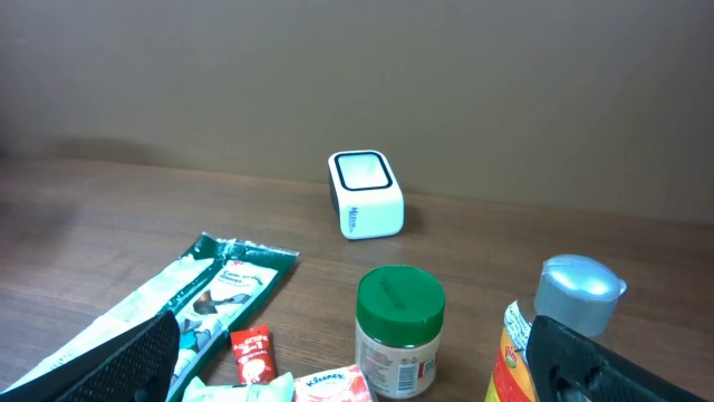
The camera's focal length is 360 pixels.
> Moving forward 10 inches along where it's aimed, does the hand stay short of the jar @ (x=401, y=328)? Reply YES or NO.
NO
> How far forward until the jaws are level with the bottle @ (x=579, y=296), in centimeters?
6.4 centimeters
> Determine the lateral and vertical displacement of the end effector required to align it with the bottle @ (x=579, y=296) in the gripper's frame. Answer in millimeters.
right 106 millimeters; down 40 millimeters
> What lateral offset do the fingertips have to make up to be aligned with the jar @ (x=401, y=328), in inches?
right 1.2 inches
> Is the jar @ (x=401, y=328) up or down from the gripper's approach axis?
down
